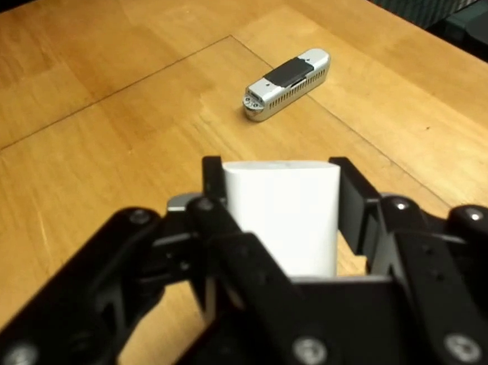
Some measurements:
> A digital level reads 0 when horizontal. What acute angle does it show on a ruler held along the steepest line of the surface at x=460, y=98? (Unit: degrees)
0
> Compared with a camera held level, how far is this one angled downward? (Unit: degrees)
53
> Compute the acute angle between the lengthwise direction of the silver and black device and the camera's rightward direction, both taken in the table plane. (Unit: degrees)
38
